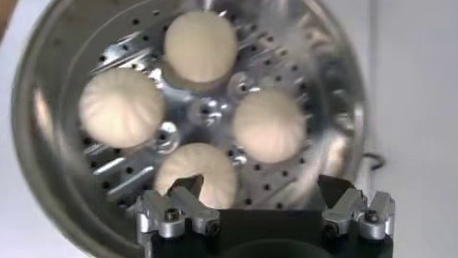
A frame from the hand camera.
Confirm or deny: the baozi is wider than 4 cm. Yes or no?
Answer:
Yes
In three-dimensional space, how far apart are the baozi near (200,44) and the steamer near (50,58)?
Answer:
Somewhere around 13.3 cm.
